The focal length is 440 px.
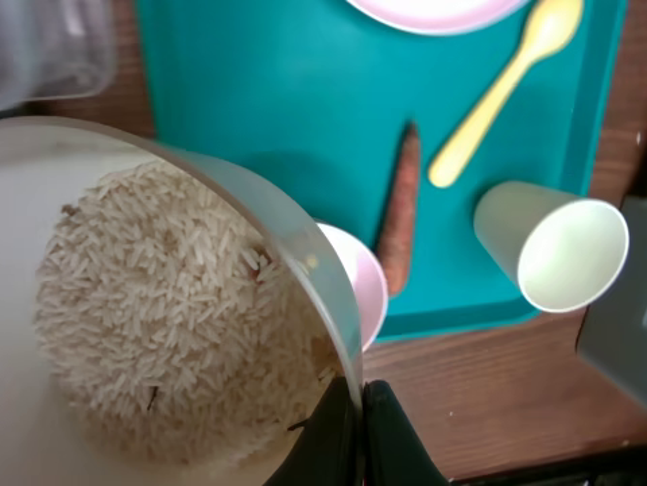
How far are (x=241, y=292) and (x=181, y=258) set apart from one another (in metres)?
0.019

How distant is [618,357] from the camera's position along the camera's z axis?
0.354 meters

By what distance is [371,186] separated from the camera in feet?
1.017

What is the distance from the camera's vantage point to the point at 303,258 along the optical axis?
83 millimetres

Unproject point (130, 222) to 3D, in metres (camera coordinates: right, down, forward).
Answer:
(-0.052, -0.006, 0.124)

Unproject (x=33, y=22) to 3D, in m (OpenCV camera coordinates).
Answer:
(-0.153, -0.117, 0.244)

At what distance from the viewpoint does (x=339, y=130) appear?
11.51 inches

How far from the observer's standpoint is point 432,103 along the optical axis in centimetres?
29.3

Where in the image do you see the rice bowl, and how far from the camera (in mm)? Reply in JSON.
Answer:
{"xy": [171, 311], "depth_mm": 131}

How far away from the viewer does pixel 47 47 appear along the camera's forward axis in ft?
0.827

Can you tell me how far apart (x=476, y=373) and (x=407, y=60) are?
0.920 feet

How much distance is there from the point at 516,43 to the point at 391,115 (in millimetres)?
98

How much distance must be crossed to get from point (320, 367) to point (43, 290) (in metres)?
0.078

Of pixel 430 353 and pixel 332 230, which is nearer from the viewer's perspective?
pixel 332 230

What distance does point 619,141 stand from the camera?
32.5 cm

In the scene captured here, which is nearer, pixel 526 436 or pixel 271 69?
pixel 271 69

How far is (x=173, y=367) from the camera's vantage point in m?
0.134
